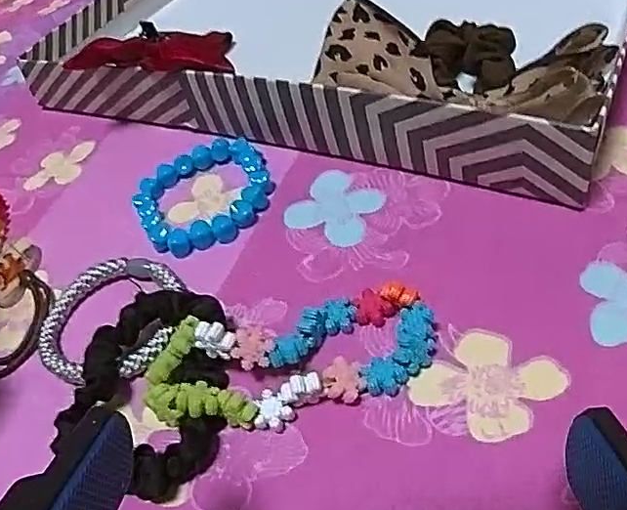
From the viewpoint of this photo, the striped box at x=434, y=137 is 216 millimeters away.
From the viewpoint of this photo, the spot at x=104, y=483 is 98 millimeters away.
From the viewpoint of this photo, the leopard bow at x=375, y=39 is 235 millimeters away.
From the viewpoint of this photo, the black scrunchie at x=141, y=342 is 199 millimeters away.
From the viewpoint of this photo, the spot at x=349, y=17 is 240 millimeters away.
From the viewpoint of this photo, the brown scrunchie at x=468, y=44 is 271 millimeters away.
The nearer to the camera, of the spot at x=125, y=3 and the spot at x=219, y=213, is the spot at x=219, y=213.
From where the picture was taken, the spot at x=589, y=87 is about 225 millimeters away.
